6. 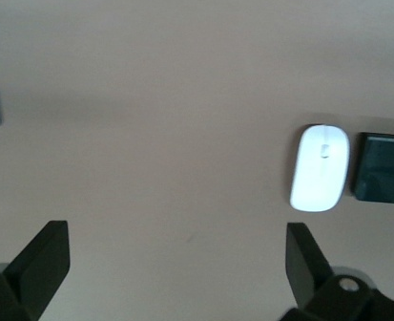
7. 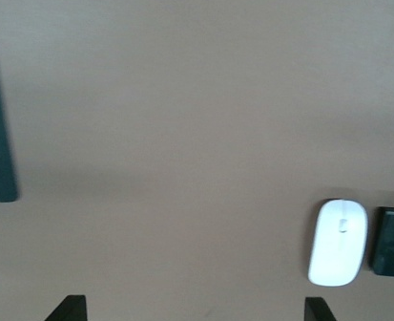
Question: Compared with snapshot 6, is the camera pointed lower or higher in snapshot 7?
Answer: Higher

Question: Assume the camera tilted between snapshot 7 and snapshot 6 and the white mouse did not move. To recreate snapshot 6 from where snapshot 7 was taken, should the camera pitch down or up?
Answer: Down

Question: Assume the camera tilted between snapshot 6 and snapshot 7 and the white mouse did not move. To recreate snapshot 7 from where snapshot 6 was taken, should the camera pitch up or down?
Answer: Up

